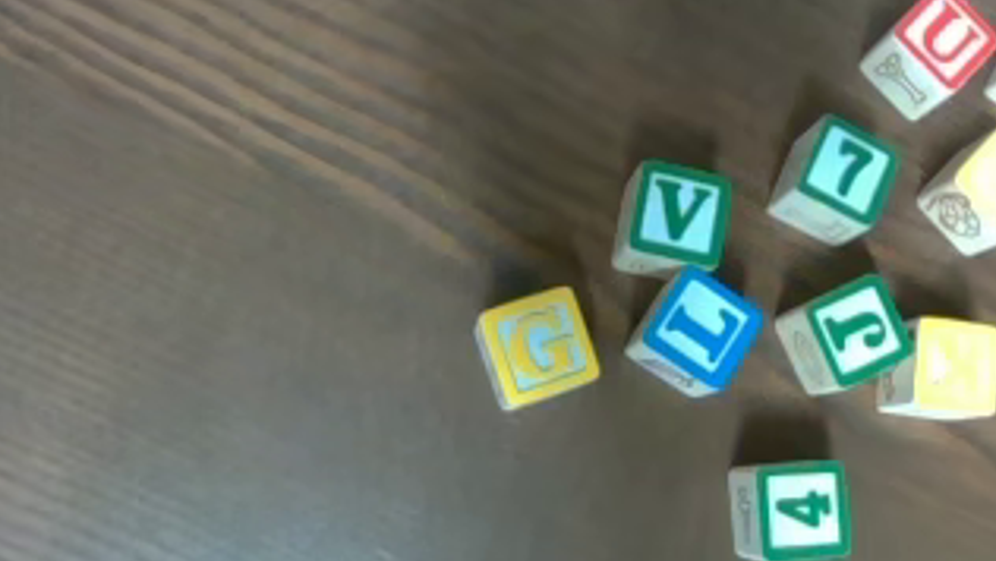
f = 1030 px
After a horizontal flip of the image, would the block located at 940,42 sit on the right side of the yellow cube located at 534,341?

no

Seen from the camera, is the motion left or right when the hand shifts sideways from where the block located at 940,42 is to where the yellow cube located at 534,341 is?

left

With scissors working up from the picture's bottom, which of the blue-lettered cube located at 701,323 or the block located at 940,42 do they reach first?

the blue-lettered cube

